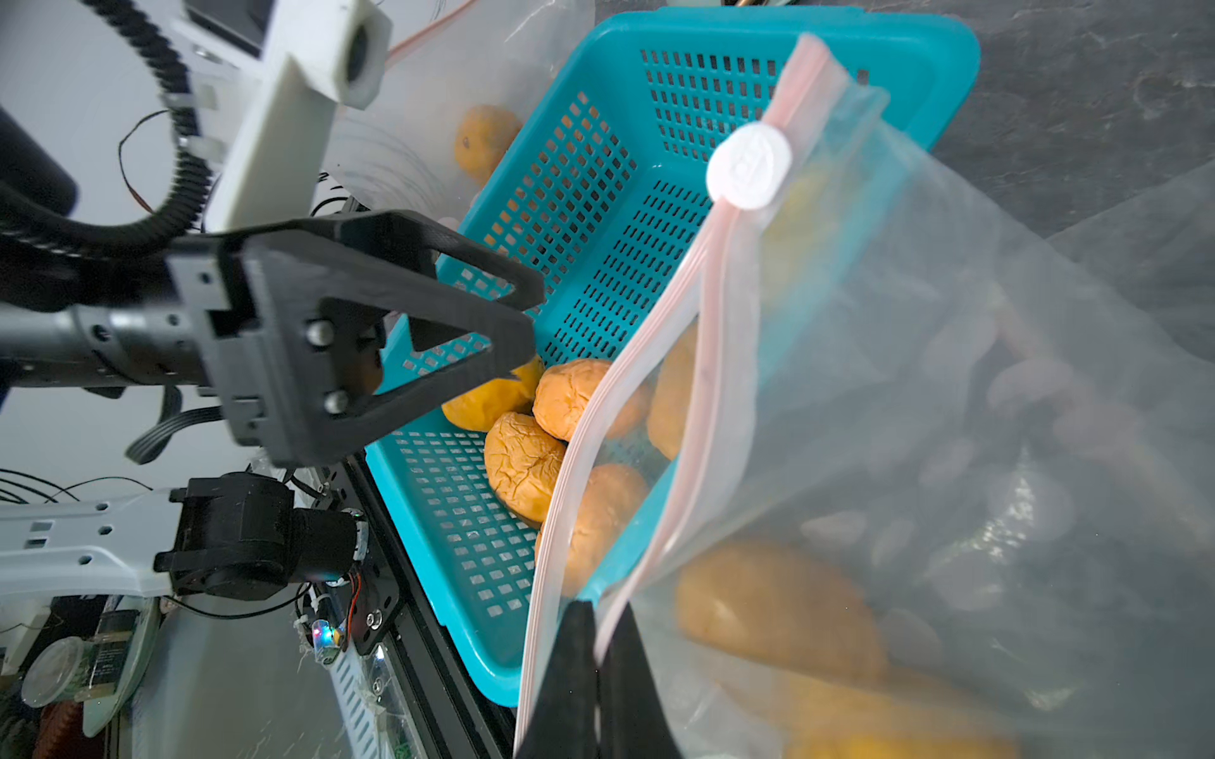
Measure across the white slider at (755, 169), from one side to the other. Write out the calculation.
Physical span ≈ 1.5 cm
Opposite edges: (716, 150), (782, 183)
Span in pixels = √((782 − 716)² + (183 − 150)²) = 74 px
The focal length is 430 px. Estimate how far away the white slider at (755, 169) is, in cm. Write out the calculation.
Depth = focal length × physical span / span in pixels = 430 × 1.5 / 74 = 8.7 cm
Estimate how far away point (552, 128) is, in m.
0.330
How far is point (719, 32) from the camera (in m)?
0.250
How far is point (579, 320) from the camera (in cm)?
37.7
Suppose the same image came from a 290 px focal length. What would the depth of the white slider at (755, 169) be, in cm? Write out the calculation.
Depth = focal length × physical span / span in pixels = 290 × 1.5 / 74 = 5.9 cm
